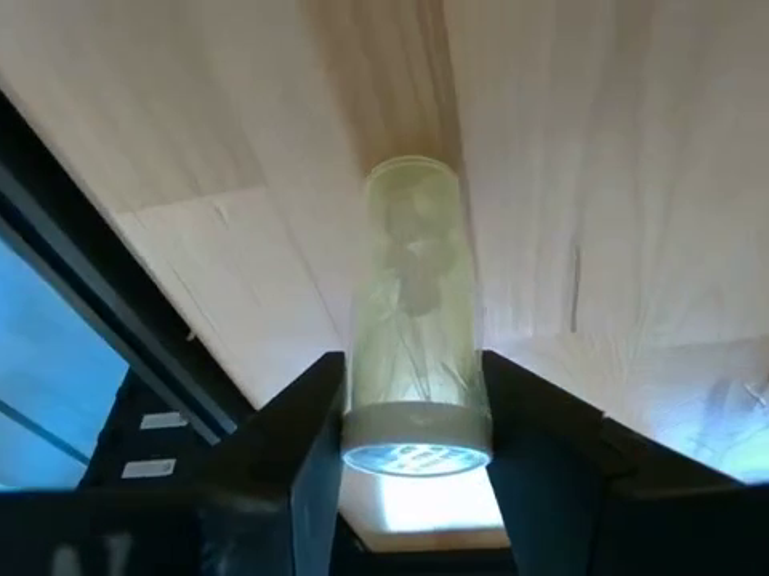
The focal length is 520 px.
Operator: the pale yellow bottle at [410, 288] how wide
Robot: 0.9 inches
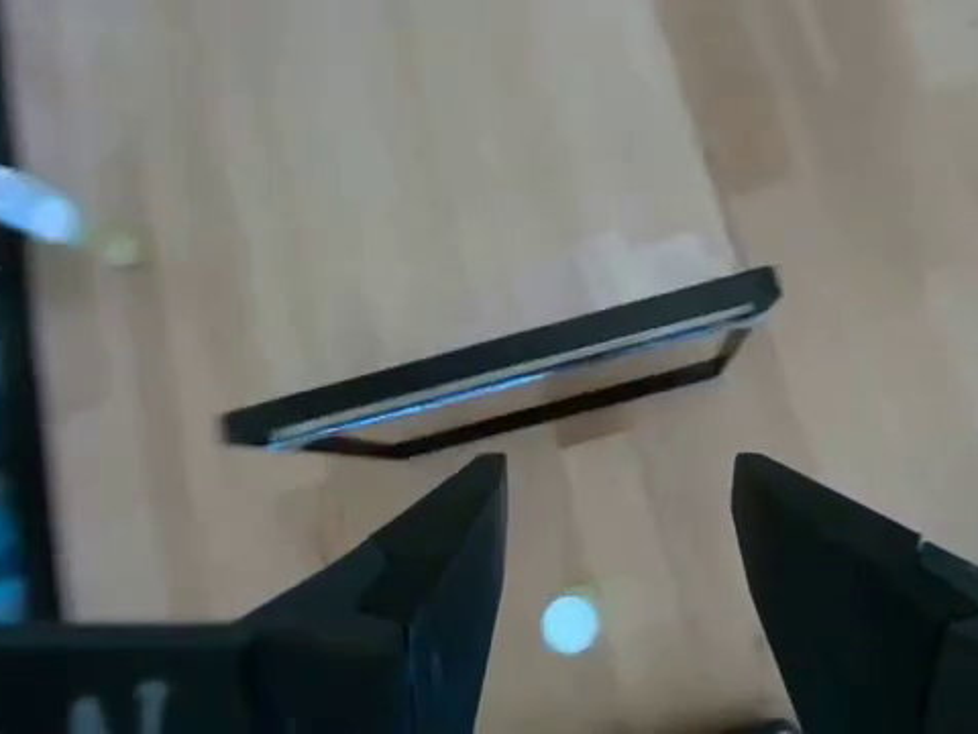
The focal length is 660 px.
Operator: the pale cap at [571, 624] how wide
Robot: 1.1 inches
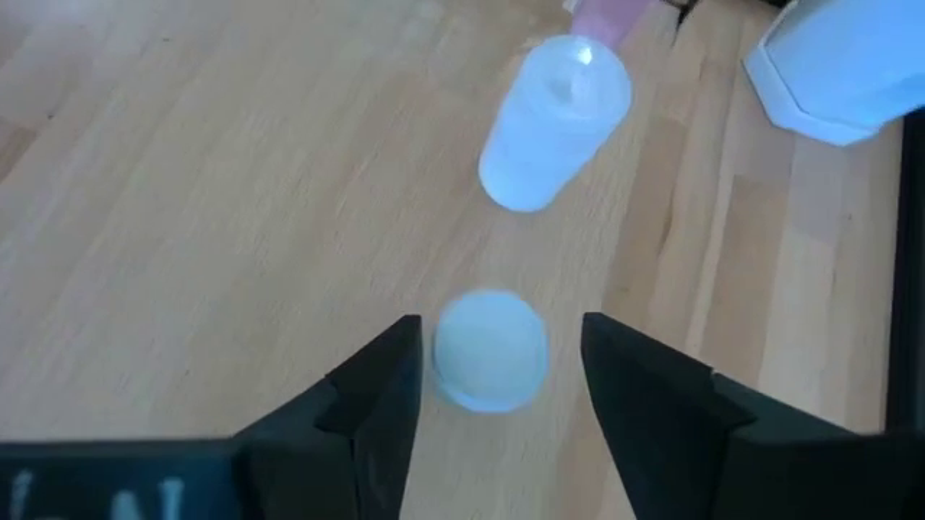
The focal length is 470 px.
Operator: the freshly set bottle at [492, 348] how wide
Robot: 1.0 inches
